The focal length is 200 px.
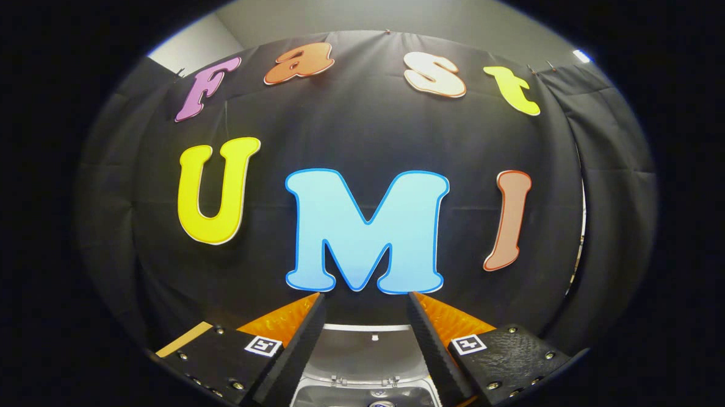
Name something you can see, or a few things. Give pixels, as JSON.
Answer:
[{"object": "lid", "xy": [364, 352]}]

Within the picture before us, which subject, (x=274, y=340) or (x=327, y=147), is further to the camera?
(x=327, y=147)

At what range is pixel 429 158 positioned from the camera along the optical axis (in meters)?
0.379

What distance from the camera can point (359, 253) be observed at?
36.2 cm

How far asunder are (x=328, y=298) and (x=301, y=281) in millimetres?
73

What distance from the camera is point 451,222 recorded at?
0.375 m

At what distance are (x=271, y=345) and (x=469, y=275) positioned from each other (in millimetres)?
464

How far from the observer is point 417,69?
1.294 feet

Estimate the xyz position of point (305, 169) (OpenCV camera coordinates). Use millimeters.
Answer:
(-116, -80, 380)

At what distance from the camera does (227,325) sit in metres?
0.395

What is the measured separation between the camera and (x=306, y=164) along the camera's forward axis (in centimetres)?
38.1

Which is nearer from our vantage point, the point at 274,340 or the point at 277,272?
the point at 274,340

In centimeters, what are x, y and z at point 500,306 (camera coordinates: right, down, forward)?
(42.6, 35.8, 40.5)

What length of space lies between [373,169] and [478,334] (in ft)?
1.156

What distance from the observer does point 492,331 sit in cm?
5.9

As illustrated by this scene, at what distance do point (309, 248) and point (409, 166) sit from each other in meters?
0.273

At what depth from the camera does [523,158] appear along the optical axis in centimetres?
37.8

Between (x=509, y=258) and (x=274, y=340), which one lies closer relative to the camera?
(x=274, y=340)
